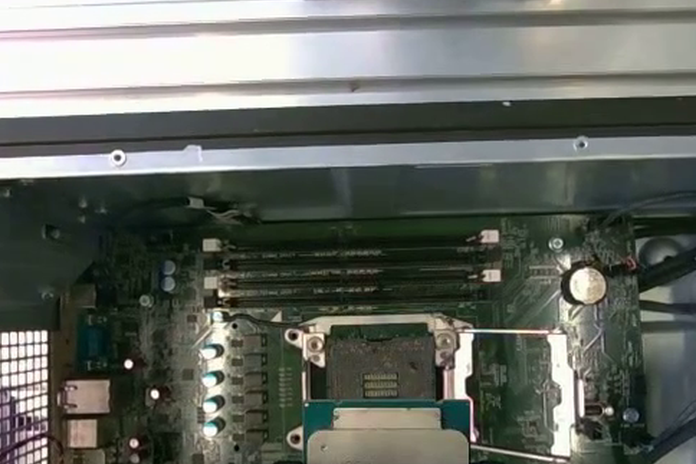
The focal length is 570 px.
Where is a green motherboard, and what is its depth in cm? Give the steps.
Pixel: (189, 319)
Edges: (71, 379), (643, 381)
Apparent size = √((643 - 71)² + (381 - 379)²) = 572 px
Actual size ≈ 29.9 cm
Distance from the camera = focal length · actual size / apparent size = 570 · 29.9 / 572 = 29.8 cm
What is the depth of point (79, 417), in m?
0.286
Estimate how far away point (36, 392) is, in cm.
26.7
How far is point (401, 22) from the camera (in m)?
0.345
